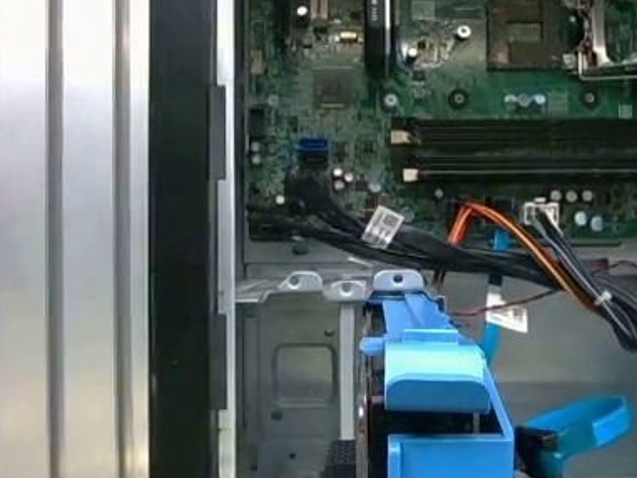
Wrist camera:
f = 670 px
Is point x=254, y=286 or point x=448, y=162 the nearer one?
point x=254, y=286
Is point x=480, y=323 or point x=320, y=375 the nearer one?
point x=480, y=323
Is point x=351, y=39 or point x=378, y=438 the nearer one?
point x=378, y=438
